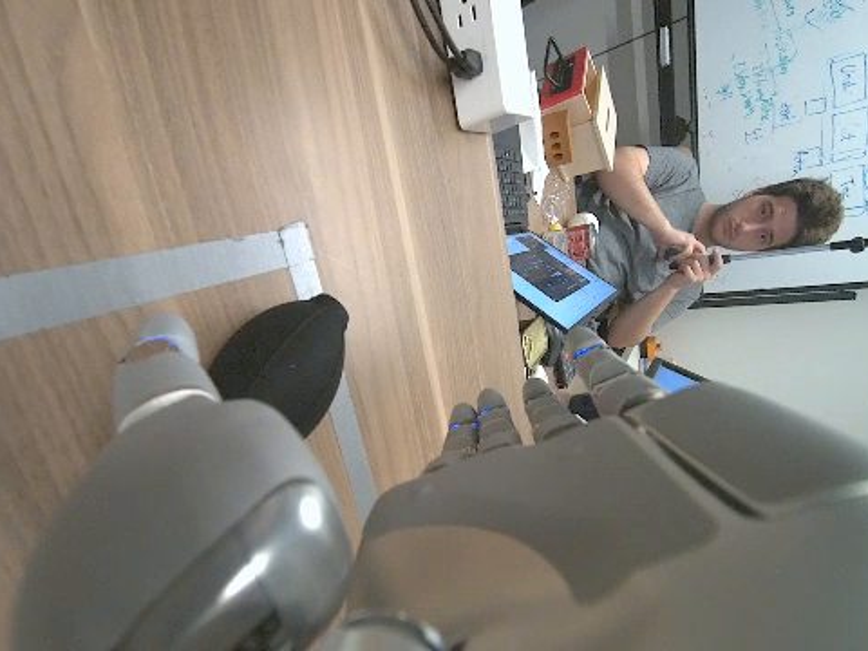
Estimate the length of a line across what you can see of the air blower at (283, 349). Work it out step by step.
True size ≈ 4.7 cm
Edges: (240, 328), (340, 378)
Apparent size = √((340 − 240)² + (378 − 328)²) = 112 px
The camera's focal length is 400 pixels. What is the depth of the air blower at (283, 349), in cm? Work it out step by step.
Distance from the camera = focal length × true size / apparent size = 400 × 4.7 / 112 = 16.8 cm
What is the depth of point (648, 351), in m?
1.85
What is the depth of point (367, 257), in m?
0.27
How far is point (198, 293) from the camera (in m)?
0.18
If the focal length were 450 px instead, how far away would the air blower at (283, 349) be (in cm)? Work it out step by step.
Distance from the camera = focal length × true size / apparent size = 450 × 4.7 / 112 = 18.9 cm
